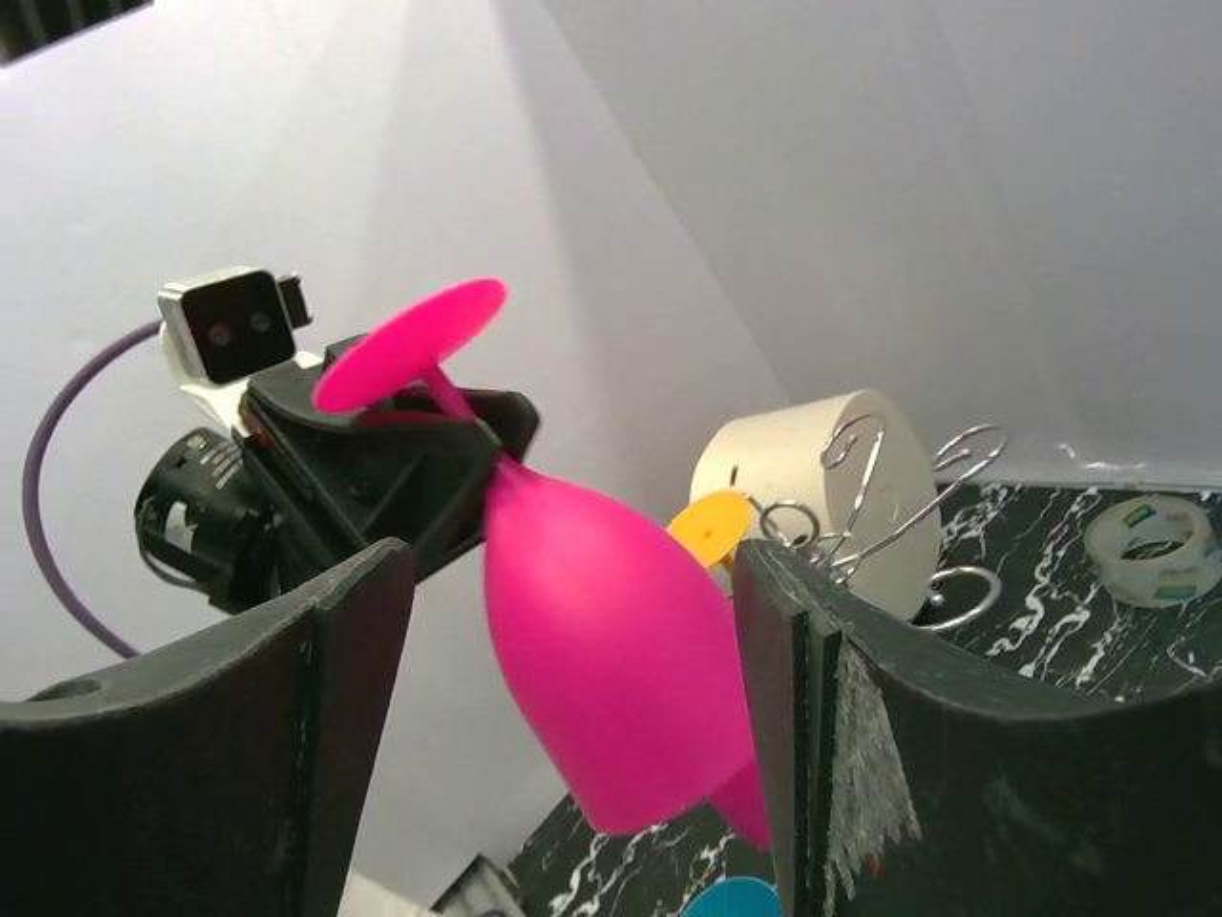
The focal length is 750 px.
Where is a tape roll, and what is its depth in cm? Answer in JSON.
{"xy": [1186, 572], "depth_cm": 62.5}
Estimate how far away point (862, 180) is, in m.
0.800
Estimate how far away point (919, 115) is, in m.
0.712
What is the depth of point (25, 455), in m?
0.694
